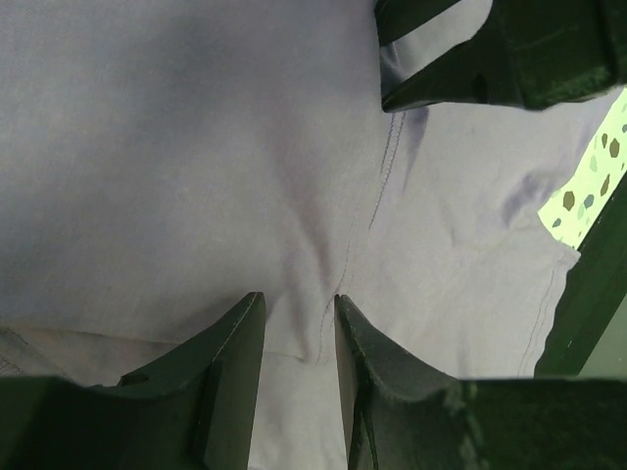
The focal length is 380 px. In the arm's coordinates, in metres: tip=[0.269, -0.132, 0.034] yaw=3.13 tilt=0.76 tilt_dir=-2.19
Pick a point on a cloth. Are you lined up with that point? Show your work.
Cloth: pixel (203, 154)
Spot straight below the gripper: (271, 279)
Offset right in the picture ≈ -0.027 m
Offset up in the picture ≈ 0.055 m
Picture right, in the arm's axes = (cos(yaw), sin(yaw)) = (cos(3.13), sin(3.13)) = (-1.000, 0.012)
Picture up, in the arm's axes = (-sin(yaw), cos(yaw)) = (-0.012, -1.000)
Move = offset right × picture right + offset up × picture up = -0.027 × (-1.000, 0.012) + 0.055 × (-0.012, -1.000) = (0.026, -0.055) m
Goal = tip + move = (0.269, -0.132) + (0.026, -0.055) = (0.295, -0.187) m
Distance to move = √(0.026² + (-0.055)²) = 0.061 m
Lined up (within 0.02 m)? 0.061 ≥ 0.02, so no
